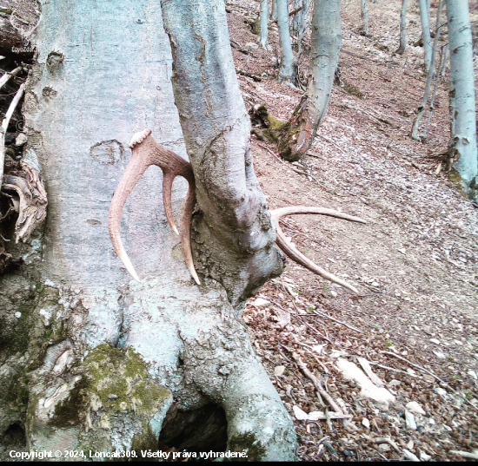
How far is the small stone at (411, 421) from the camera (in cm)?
232.2
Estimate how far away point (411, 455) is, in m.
2.068
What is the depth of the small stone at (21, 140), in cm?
205.3
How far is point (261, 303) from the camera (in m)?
3.202
